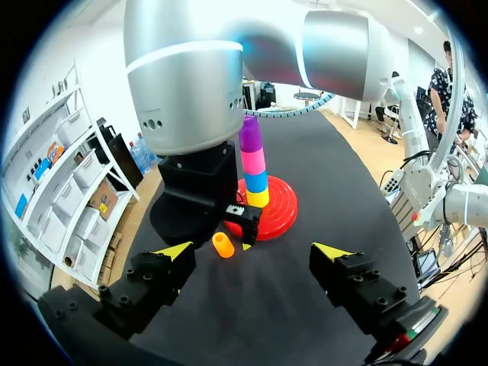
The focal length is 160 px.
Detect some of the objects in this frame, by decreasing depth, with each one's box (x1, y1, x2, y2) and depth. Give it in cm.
plastic water bottle: [138, 133, 162, 163]; 193.4 cm
plastic water bottle: [130, 141, 149, 174]; 174.5 cm
red round plate: [224, 176, 298, 241]; 32.5 cm
orange plastic cup: [212, 232, 235, 258]; 25.7 cm
purple cup: [239, 116, 262, 152]; 23.2 cm

